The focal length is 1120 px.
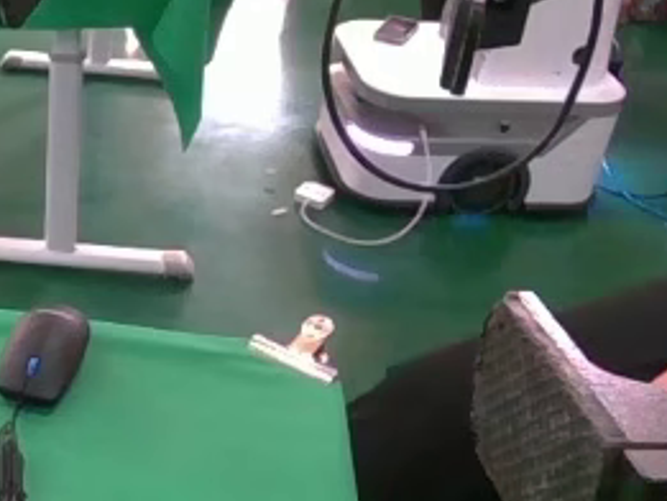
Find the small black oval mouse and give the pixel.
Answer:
(42,356)

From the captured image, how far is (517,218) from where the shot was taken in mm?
2474

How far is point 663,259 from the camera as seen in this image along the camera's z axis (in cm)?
243.2

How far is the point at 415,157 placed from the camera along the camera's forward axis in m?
2.350

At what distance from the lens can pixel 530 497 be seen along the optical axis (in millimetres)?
151

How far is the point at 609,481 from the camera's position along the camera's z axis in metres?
0.132
